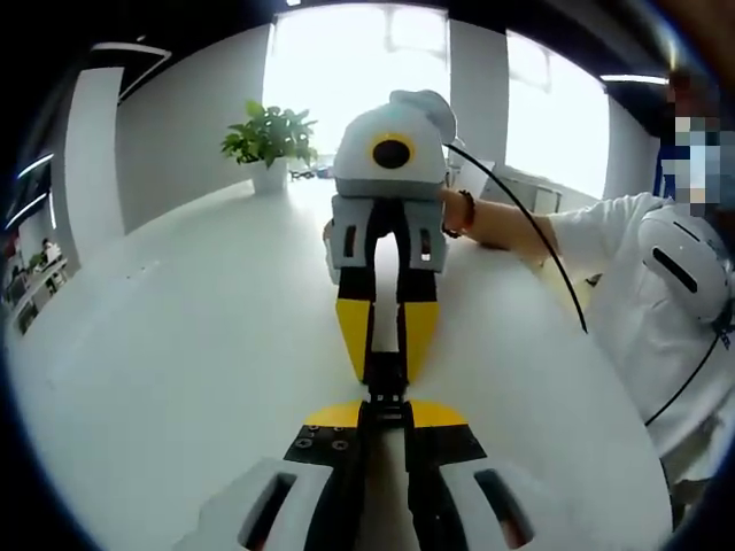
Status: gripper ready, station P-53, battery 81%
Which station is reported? The reported station is P-53.
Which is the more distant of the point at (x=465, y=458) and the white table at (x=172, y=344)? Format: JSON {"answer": "white table at (x=172, y=344)"}
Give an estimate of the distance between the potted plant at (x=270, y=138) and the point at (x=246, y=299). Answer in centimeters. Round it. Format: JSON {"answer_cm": 67}
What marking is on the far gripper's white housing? It has a black oval with a yellow ring around it.
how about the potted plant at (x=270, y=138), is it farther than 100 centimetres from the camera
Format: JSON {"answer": false}
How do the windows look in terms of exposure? They are overexposed and appear almost pure white.
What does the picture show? A fisheye view shows two grippers with their tips meeting over a white table, with a person in a white shirt at the right and a potted plant behind.
